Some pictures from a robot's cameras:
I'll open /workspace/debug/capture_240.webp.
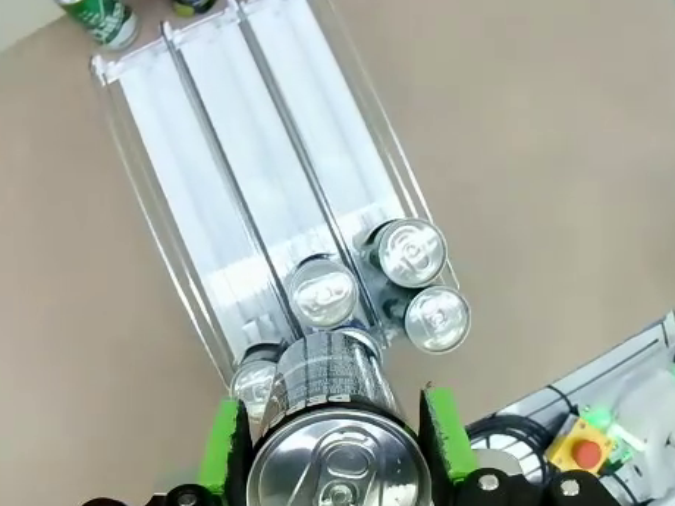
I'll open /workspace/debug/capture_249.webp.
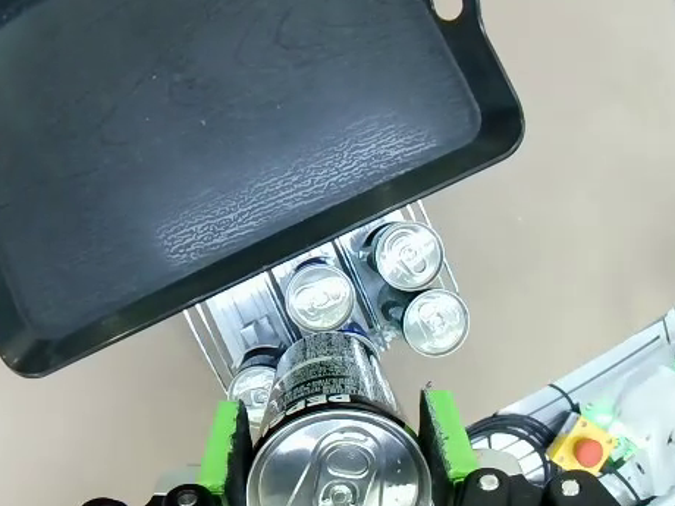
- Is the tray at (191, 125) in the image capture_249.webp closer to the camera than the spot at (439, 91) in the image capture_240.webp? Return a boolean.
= true
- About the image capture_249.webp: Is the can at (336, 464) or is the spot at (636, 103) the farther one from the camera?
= spot at (636, 103)
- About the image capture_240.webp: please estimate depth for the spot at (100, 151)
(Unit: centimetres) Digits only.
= 51.1
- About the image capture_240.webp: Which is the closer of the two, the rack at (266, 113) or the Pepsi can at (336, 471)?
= Pepsi can
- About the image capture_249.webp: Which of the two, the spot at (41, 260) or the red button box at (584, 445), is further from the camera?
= red button box at (584, 445)
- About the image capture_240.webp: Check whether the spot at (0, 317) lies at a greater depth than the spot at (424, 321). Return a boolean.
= true
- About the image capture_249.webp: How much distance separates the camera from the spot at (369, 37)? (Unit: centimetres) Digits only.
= 34.1
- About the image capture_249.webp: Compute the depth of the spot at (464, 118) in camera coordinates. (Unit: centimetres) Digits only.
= 35.1
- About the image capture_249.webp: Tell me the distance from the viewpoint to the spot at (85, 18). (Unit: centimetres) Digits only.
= 32.2
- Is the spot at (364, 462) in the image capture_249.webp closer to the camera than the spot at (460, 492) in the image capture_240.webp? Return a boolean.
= false
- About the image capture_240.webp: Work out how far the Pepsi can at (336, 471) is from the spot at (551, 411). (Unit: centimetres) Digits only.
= 68.2
